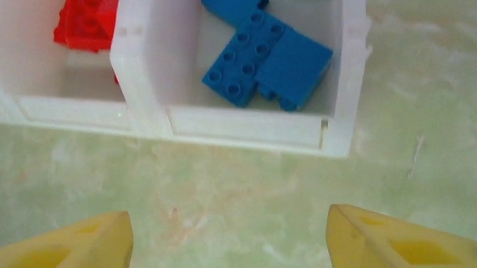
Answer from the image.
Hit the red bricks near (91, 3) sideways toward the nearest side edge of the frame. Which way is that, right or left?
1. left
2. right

1

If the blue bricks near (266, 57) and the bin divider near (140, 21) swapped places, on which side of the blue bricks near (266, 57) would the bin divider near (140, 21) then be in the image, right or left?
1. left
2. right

2

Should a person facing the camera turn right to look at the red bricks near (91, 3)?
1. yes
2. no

1

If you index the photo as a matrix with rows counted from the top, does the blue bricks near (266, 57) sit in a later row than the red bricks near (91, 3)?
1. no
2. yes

2

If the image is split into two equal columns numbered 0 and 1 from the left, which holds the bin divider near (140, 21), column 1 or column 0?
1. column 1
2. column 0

2

